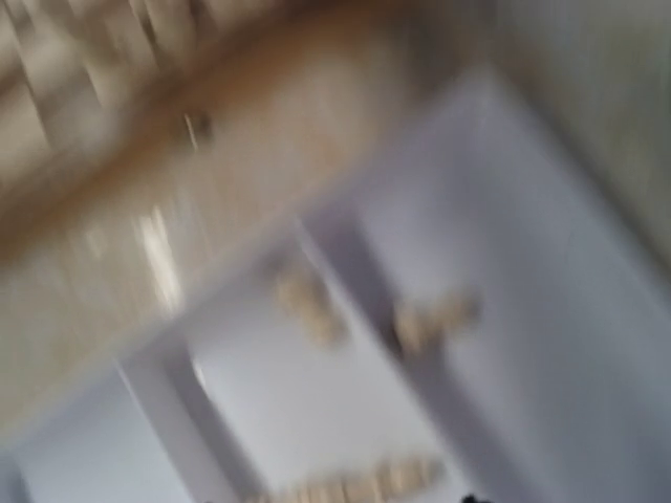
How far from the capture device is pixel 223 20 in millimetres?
215

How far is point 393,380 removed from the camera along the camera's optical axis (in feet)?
0.63

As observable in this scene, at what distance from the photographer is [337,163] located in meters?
0.22

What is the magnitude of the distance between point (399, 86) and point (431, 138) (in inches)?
1.83

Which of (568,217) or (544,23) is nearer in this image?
(568,217)

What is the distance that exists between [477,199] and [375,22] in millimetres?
89

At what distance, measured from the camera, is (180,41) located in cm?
21.3

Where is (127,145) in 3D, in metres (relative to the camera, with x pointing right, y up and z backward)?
(-0.085, 0.045, -0.213)

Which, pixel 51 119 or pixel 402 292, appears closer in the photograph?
pixel 402 292

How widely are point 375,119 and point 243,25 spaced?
0.224ft

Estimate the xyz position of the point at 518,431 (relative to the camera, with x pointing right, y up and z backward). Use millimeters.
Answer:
(68, -65, -181)

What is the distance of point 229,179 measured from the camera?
0.23 meters

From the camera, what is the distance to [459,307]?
19.5 cm

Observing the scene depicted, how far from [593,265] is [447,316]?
0.06 metres

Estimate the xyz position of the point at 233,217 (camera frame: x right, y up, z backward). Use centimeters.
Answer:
(-4.1, 1.5, -22.4)

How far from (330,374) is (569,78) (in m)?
0.15

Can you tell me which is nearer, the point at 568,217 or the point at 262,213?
the point at 568,217

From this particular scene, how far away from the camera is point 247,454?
198mm

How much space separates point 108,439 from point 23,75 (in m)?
0.18

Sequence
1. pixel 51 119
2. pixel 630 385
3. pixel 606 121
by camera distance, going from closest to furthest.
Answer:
1. pixel 630 385
2. pixel 606 121
3. pixel 51 119

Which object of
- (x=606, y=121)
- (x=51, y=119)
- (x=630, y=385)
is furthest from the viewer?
(x=51, y=119)

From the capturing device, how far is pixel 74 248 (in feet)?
0.78

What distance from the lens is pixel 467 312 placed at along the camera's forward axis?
19.4 cm
